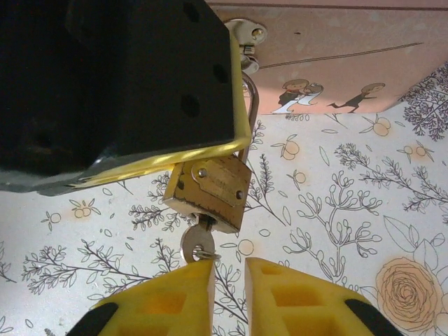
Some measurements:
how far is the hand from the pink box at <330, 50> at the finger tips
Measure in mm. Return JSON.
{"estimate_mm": 107}
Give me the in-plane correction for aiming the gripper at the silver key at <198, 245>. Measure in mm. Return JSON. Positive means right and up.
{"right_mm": -10, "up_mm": 11}
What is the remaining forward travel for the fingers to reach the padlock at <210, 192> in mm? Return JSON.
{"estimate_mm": 9}
